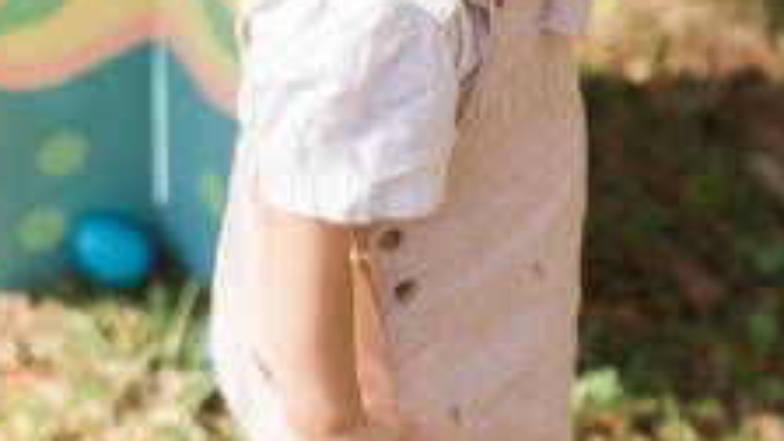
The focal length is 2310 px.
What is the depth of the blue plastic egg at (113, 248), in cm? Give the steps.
Edges: (70, 253), (157, 253)
Real size ≈ 10.2 cm
Size in the image = 157 - 70 = 87 px
Distance from the camera = focal length · real size / size in the image = 2310 · 10.2 / 87 = 270.8 cm
